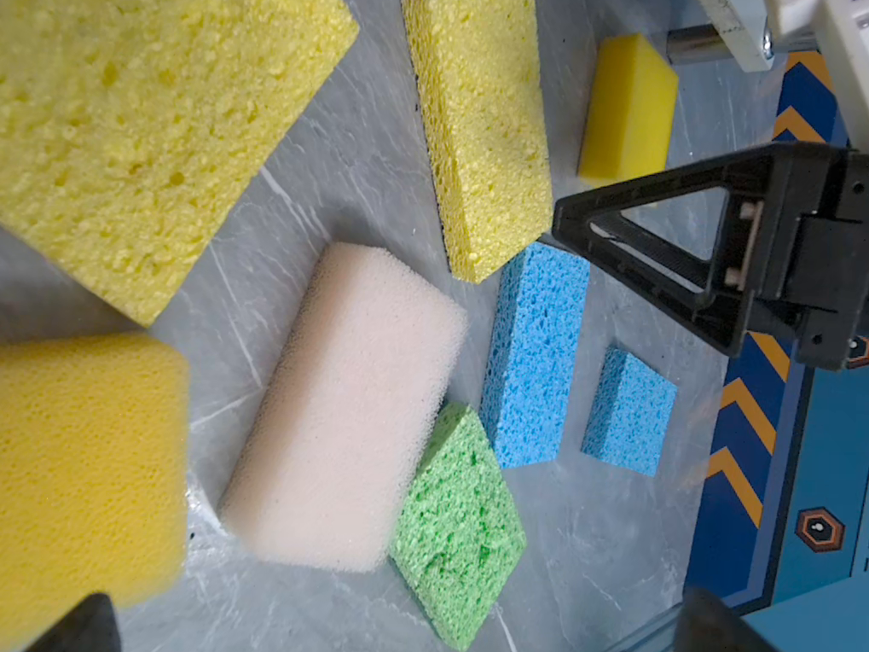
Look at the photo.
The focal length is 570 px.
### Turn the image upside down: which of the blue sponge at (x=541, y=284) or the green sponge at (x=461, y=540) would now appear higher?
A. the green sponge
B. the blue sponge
A

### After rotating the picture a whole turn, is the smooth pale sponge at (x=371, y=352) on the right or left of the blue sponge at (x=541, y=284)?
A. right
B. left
B

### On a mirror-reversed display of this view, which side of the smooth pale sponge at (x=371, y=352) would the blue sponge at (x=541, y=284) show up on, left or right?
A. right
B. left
B

